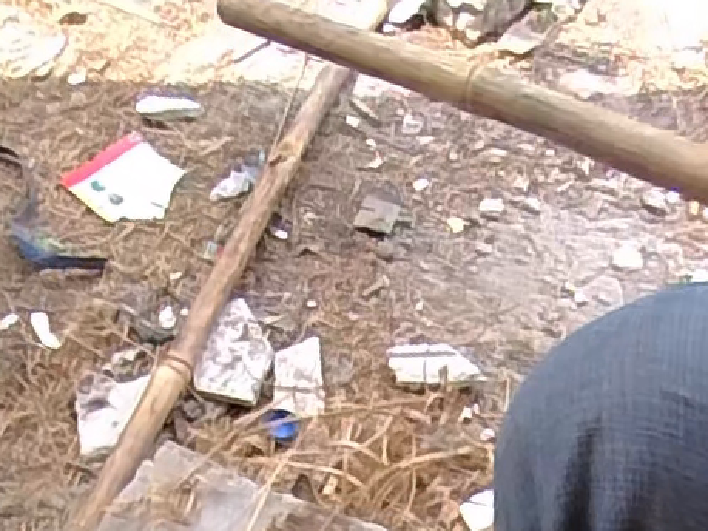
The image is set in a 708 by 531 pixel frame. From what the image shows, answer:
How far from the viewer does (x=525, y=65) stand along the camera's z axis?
1.11 m

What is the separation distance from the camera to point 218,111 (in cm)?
108.6

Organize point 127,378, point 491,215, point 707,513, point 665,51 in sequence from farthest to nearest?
point 665,51 → point 491,215 → point 127,378 → point 707,513

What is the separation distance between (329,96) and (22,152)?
375mm

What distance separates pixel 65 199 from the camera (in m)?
1.01

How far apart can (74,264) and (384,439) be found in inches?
15.40

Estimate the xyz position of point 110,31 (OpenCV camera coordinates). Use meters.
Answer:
(-0.335, -0.321, 1.228)

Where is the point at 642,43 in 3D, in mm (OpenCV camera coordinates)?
(356, -273, 1120)

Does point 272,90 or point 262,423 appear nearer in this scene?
point 262,423

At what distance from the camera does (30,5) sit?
1278 millimetres

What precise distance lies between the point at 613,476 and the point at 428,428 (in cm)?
46.9

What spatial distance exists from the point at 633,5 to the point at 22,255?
811mm

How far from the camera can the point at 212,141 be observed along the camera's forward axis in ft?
3.47

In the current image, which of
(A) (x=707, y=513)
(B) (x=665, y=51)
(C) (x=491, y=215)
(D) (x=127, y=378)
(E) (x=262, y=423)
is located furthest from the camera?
(B) (x=665, y=51)

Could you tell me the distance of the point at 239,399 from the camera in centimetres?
81.6

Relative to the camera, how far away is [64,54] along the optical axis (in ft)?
3.91

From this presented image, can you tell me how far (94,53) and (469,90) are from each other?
25.07 inches

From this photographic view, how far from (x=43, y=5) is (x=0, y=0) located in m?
0.07

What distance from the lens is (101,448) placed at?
0.81 meters

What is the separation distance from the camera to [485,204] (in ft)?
3.16

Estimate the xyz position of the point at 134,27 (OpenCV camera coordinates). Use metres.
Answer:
(-0.301, -0.328, 1.230)

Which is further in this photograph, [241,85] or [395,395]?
[241,85]
